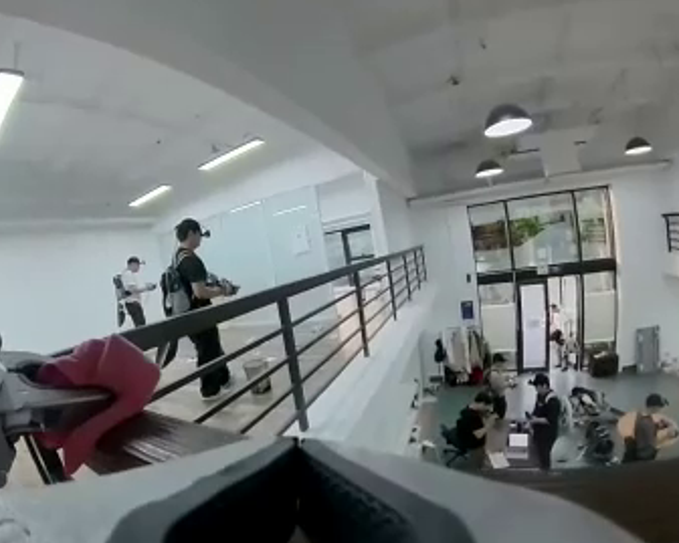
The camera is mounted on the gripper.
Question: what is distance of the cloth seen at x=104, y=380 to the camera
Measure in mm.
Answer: 232

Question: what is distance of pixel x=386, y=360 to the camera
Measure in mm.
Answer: 2642

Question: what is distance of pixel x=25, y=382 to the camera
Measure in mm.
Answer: 169

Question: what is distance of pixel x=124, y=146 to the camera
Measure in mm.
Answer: 4160

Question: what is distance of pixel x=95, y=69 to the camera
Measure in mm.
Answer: 2351

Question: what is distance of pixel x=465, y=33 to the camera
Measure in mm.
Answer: 3148

